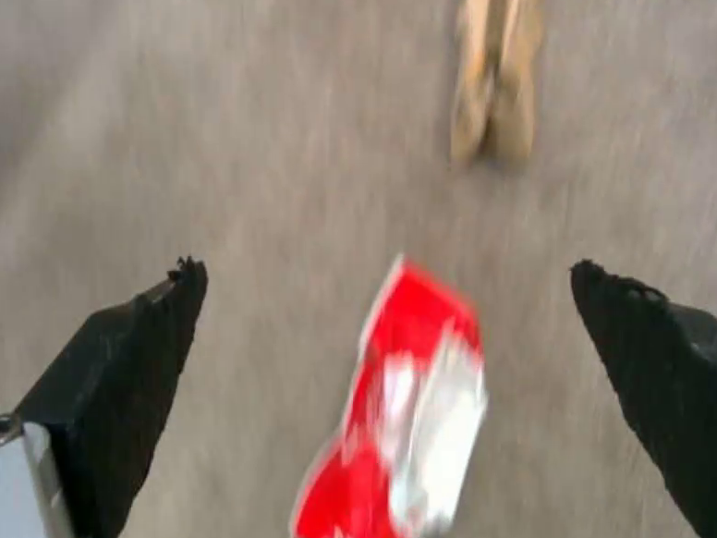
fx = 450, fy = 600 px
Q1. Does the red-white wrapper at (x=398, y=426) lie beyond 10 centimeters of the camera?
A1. yes

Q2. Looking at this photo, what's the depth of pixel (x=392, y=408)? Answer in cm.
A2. 28.9

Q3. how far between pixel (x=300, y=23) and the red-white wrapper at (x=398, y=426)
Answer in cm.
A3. 33.0

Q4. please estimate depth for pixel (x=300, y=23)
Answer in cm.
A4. 46.4

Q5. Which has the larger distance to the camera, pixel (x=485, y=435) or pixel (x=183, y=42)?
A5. pixel (x=183, y=42)

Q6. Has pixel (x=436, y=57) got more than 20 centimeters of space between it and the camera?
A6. yes

